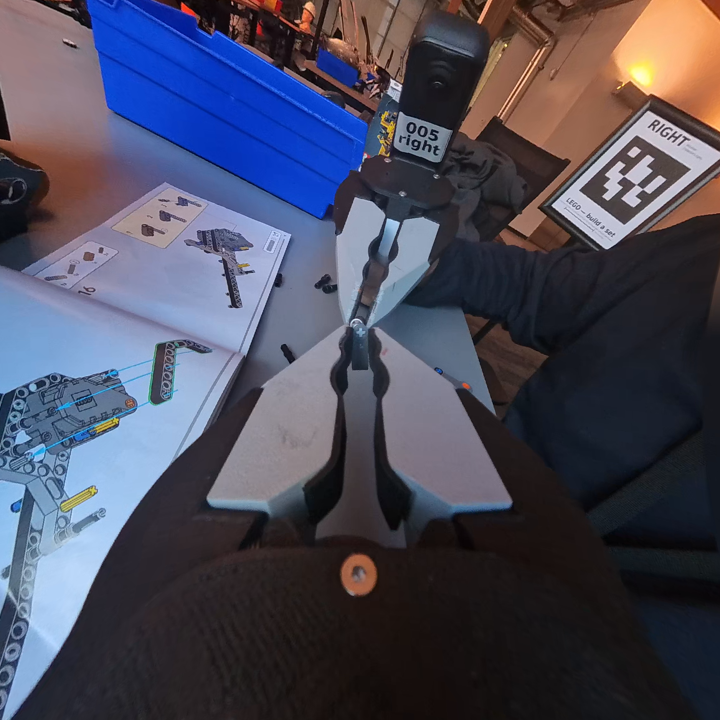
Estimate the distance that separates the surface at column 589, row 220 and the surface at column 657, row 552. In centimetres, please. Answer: 89.8 centimetres
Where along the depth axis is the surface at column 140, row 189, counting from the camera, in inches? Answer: 11.1 inches
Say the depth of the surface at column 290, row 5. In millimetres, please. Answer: 4326 millimetres
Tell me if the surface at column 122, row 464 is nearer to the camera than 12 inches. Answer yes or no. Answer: yes
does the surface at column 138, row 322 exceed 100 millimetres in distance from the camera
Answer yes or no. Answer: yes
